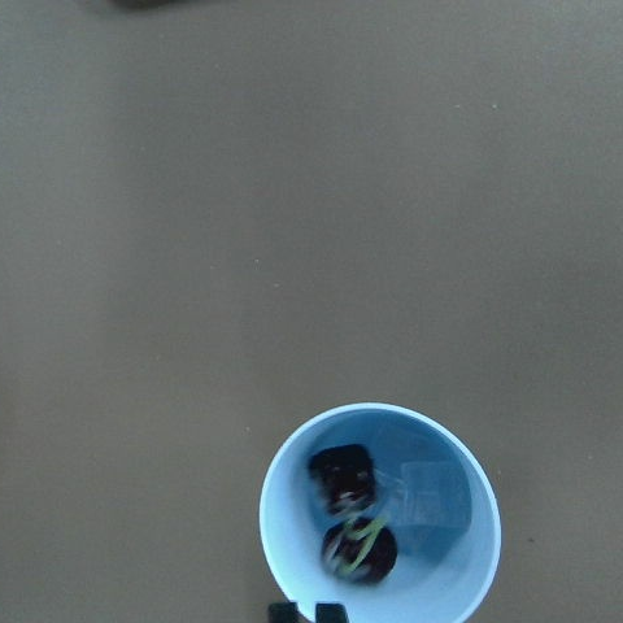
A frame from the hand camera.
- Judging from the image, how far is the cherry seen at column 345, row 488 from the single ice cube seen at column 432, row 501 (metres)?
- 0.035 metres.
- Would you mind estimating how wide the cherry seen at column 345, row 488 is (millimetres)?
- 24 millimetres.
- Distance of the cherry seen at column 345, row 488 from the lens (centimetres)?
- 24.4 centimetres.
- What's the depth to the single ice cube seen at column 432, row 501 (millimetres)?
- 240 millimetres.
